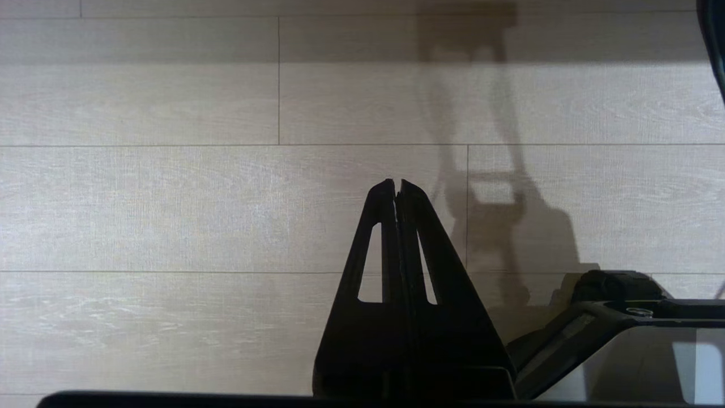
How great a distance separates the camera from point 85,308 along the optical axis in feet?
1.911

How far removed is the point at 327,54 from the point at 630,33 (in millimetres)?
456

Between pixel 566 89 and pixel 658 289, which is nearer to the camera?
pixel 658 289

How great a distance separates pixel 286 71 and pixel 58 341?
56.7cm

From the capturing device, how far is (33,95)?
1.873ft

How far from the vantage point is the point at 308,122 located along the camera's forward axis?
565 millimetres

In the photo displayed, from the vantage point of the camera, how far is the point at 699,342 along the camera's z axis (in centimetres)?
31.5

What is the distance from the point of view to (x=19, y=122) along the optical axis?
57.3 centimetres

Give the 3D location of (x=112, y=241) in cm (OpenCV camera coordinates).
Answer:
(-39.9, 5.5, 57.8)

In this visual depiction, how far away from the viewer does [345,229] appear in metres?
0.568

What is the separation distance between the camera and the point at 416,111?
0.561 m

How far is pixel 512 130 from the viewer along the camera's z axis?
0.558 m

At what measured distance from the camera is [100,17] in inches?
22.20

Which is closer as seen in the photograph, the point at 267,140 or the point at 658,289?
the point at 658,289

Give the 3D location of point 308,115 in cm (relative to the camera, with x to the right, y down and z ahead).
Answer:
(-8.5, -14.0, 56.5)

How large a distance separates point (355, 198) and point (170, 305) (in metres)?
0.339

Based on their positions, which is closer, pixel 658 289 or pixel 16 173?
pixel 658 289

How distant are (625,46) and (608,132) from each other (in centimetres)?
12.9

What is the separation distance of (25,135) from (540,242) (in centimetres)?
82.2

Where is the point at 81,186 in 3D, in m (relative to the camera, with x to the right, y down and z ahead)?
(-0.447, -0.032, 0.575)

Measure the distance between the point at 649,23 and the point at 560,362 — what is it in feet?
1.726
